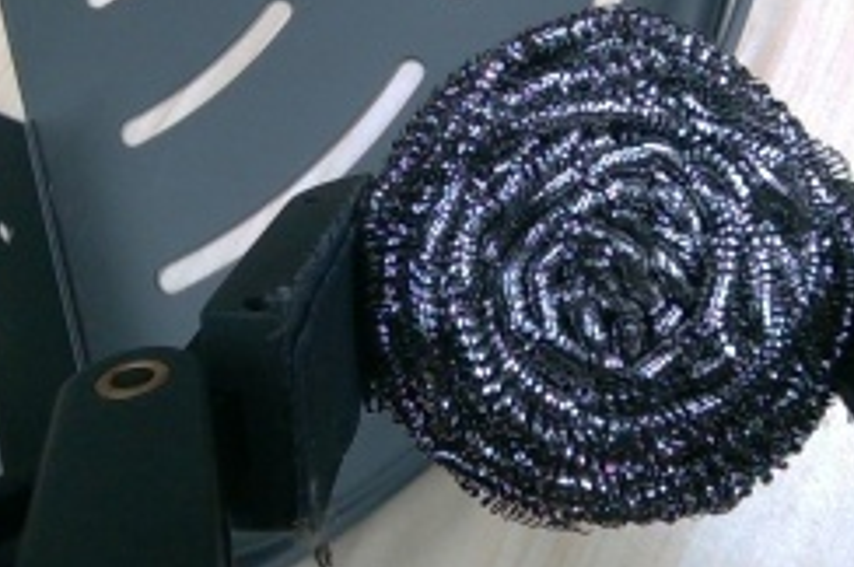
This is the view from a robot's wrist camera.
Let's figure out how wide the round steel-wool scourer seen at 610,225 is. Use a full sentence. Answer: To fit around the round steel-wool scourer seen at 610,225, the fingers should spread 5.6 cm.
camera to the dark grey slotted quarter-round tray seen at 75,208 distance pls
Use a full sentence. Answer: In camera coordinates, the dark grey slotted quarter-round tray seen at 75,208 has a depth of 19.8 cm.
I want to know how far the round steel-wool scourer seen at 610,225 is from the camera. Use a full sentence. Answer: Seen from the camera, the round steel-wool scourer seen at 610,225 lies at a depth of 8.1 cm.
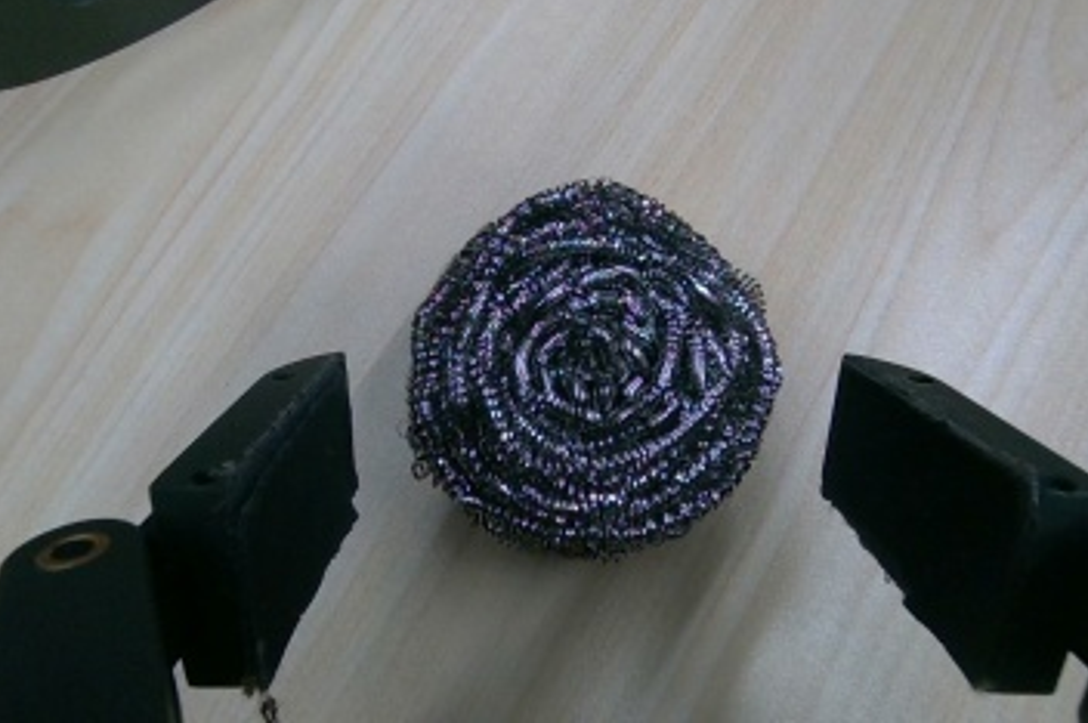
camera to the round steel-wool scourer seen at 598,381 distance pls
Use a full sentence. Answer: In camera coordinates, the round steel-wool scourer seen at 598,381 has a depth of 9.5 cm.
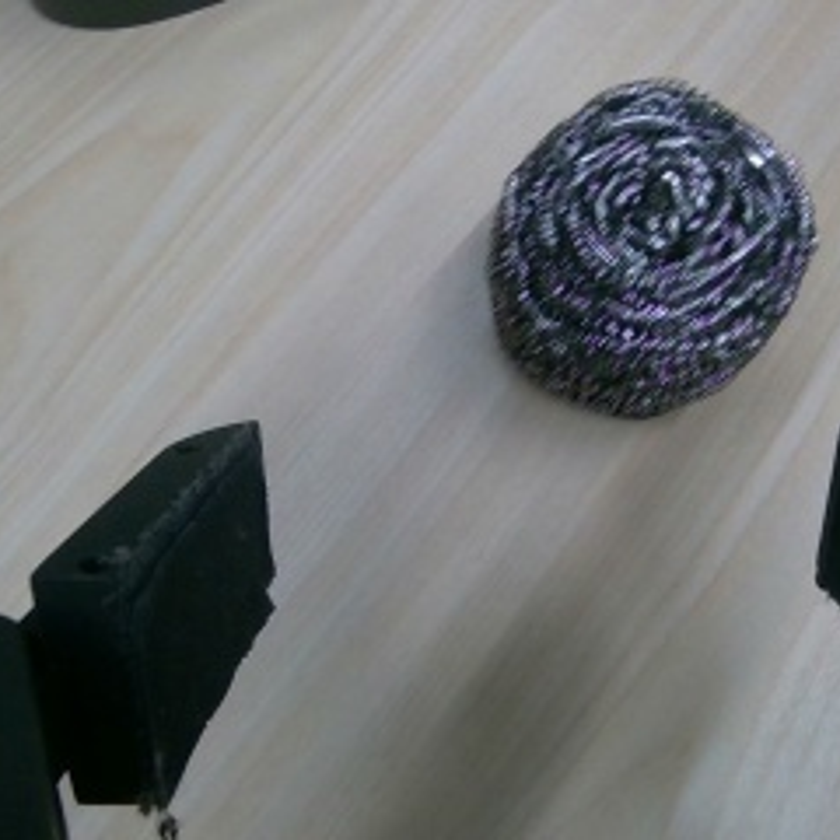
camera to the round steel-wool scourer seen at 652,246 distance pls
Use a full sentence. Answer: In camera coordinates, the round steel-wool scourer seen at 652,246 has a depth of 12.8 cm.
